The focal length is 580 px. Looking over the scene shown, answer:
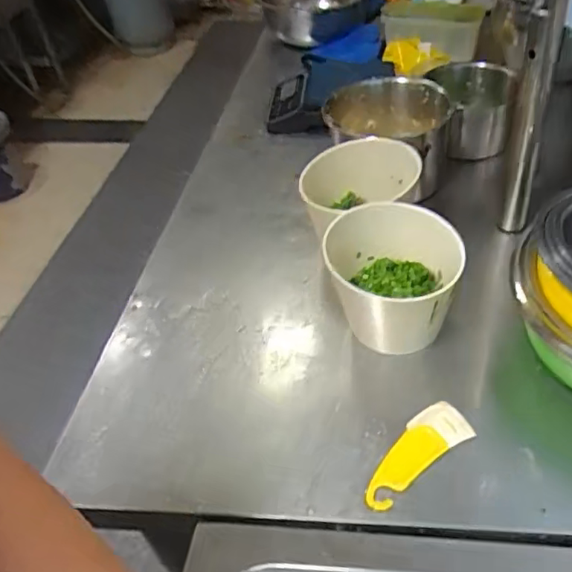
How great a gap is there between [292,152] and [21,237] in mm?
1604

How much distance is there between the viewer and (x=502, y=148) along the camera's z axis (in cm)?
88.4

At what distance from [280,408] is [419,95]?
1.622 ft

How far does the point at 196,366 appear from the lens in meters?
0.654

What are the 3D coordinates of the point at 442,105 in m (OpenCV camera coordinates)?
(0.216, -0.246, 0.803)

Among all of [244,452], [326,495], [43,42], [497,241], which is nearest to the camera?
[326,495]

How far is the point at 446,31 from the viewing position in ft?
3.578

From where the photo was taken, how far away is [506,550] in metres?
0.458

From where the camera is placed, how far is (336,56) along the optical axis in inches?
44.51

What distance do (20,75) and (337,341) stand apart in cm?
238.0

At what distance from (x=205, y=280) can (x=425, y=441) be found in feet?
1.156

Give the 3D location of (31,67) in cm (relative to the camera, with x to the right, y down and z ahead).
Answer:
(-98.1, -84.8, 255.4)

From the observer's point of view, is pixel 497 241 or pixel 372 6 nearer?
pixel 497 241

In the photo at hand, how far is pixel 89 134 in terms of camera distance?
98.91 inches

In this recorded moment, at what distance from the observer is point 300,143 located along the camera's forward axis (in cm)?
94.2

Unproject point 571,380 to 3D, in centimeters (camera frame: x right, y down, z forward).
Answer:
(27.7, 9.1, 52.8)

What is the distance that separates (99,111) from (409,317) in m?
2.241

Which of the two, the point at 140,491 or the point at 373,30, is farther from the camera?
the point at 373,30

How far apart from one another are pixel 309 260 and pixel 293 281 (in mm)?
35

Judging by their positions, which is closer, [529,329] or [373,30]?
[529,329]

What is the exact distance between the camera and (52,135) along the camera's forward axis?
254.8cm

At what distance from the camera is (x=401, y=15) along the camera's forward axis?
1.093m

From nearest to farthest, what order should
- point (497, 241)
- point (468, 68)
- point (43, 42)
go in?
point (497, 241) → point (468, 68) → point (43, 42)
